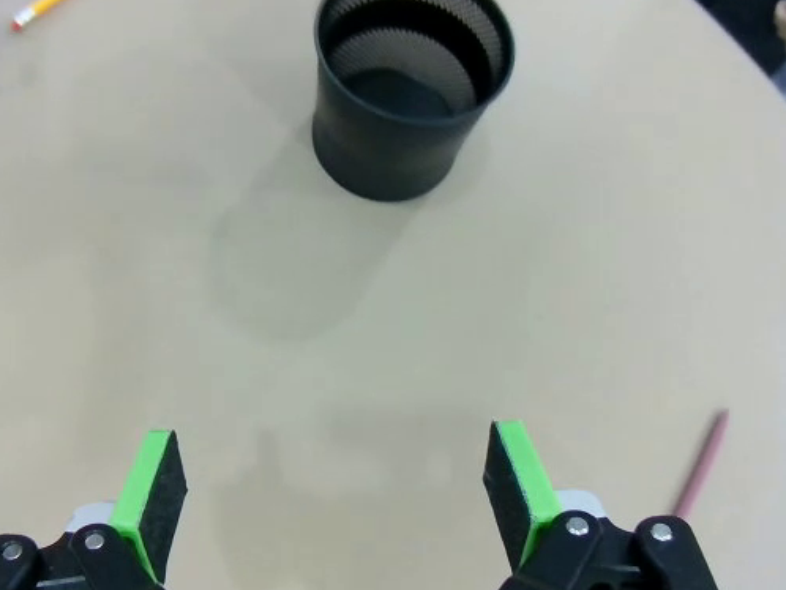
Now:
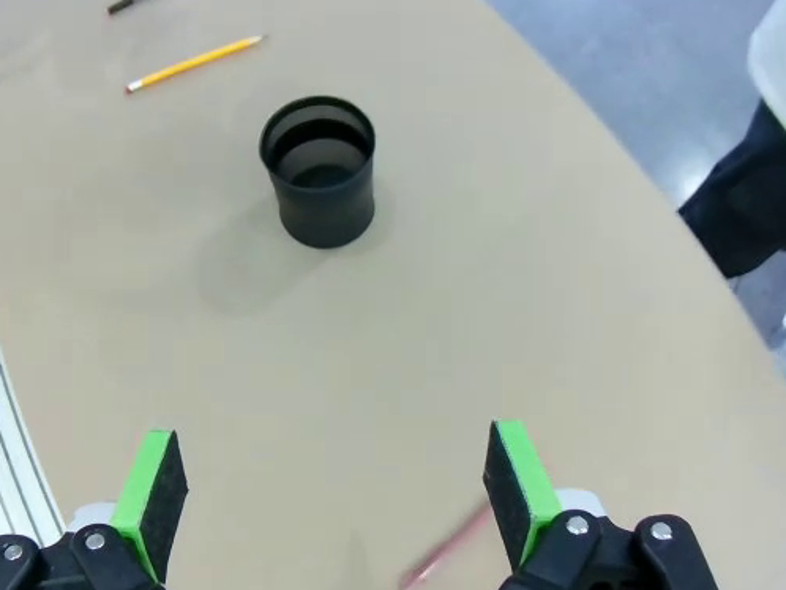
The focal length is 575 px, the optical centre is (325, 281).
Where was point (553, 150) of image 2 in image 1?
[636, 16]
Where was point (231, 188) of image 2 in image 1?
[228, 136]
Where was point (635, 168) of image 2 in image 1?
[719, 30]
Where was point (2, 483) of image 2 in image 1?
out of view
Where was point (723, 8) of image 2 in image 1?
out of view
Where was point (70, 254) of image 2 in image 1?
[1, 307]
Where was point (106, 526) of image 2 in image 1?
on the gripper
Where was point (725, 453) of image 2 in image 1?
out of view
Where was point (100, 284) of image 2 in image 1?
[65, 343]
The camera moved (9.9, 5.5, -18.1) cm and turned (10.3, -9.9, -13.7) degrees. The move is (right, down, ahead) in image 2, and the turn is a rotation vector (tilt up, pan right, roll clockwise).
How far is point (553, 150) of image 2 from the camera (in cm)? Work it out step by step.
Match in image 1: (636, 16)
Lens distortion: too large to triangulate
Depth ≈ 49.5 cm
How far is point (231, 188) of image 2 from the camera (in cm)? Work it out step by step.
Match in image 1: (228, 136)
Lens distortion: small
With the camera's turn undone = (228, 136) rotated by (-10.3, 9.9, 13.7) degrees = (352, 236)
Shift in x = 352 - 231 = 121 px
Pixels from centre = 352 - 325 = 27 px
Depth = (focal length · move right - pixels from centre · move ahead) / shift = (575 · 9.9 - 27 · (-18.1)) / 121 = (5692.5 - (-488.7)) / 121 = 6181.2 / 121 = 51.1 cm
